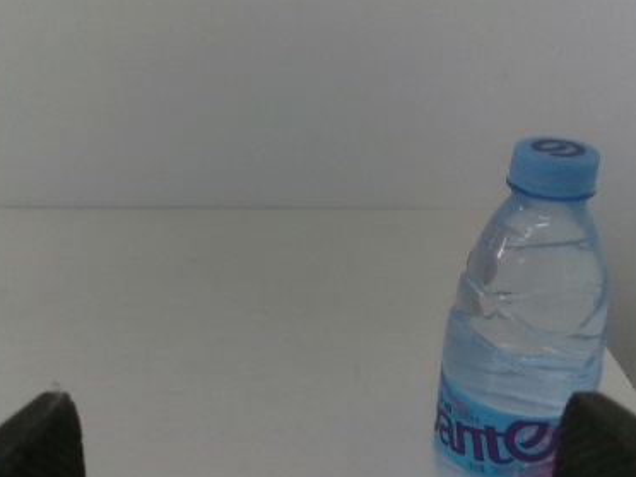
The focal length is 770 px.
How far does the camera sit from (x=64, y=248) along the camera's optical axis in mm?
564

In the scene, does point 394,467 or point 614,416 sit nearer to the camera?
point 614,416

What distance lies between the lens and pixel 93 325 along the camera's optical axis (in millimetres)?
469

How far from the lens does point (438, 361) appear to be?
44.9 cm

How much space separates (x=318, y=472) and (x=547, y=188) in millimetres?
172

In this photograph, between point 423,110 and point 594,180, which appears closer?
point 594,180

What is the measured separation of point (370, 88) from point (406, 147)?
0.190 ft

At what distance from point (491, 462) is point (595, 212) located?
38.4 cm

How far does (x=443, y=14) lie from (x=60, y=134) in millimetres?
311

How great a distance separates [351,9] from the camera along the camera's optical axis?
575mm

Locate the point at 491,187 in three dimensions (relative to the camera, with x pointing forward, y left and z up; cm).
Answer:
(64.3, -14.2, 4.2)

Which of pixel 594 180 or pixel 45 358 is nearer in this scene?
pixel 594 180

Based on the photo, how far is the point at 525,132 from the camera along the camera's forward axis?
2.041ft

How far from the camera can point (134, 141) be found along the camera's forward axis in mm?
617

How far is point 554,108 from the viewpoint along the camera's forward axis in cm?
61.4

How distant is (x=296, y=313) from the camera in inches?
19.24

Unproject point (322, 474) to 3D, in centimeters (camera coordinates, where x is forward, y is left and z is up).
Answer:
(36.2, -0.2, -11.0)
